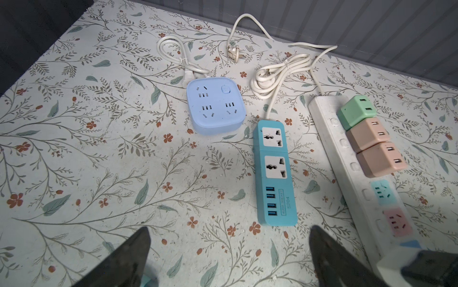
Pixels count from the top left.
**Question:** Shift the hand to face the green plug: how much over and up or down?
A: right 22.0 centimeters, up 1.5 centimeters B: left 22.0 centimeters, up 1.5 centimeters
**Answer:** A

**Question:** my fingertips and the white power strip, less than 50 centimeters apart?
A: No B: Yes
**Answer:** B

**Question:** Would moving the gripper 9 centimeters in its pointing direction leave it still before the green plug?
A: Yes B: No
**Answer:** A

